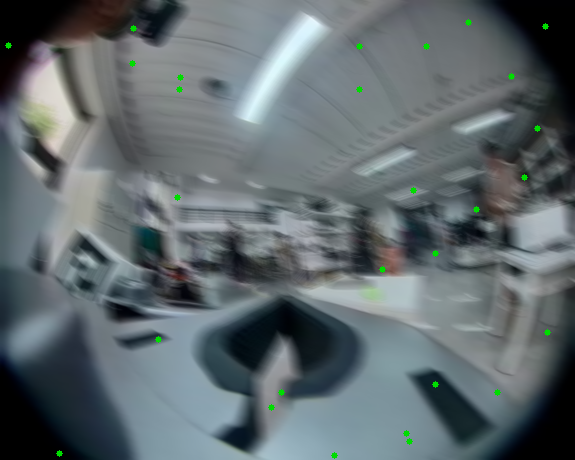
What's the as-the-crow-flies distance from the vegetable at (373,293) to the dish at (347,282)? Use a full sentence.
The distance separating the vegetable at (373,293) and the dish at (347,282) is roughly 0.42 m.

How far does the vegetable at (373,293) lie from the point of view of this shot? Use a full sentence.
From the viewpoint of this photo, the vegetable at (373,293) is 0.66 m away.

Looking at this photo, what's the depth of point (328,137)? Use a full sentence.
The estimated depth of point (328,137) from the camera is 2.11 m.

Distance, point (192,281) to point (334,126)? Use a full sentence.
The vector from point (192,281) to point (334,126) has a length of 3.86 m.

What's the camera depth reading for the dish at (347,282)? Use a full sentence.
The camera is separated from the dish at (347,282) by 1.06 m.

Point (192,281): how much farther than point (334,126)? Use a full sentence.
Measured from the camera, point (192,281) sits behind point (334,126) by 0.48 m.

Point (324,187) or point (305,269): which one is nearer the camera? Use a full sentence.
Of point (324,187) and point (305,269), the shallower in depth is point (305,269).

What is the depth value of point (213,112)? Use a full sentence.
The depth at point (213,112) is 1.37 m.

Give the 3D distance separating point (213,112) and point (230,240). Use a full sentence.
The segment joining point (213,112) and point (230,240) has a length of 3.06 m.

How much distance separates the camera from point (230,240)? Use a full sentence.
The camera sees point (230,240) at a depth of 3.67 m.

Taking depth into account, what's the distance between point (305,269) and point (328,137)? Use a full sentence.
The vector from point (305,269) to point (328,137) has a length of 2.69 m.

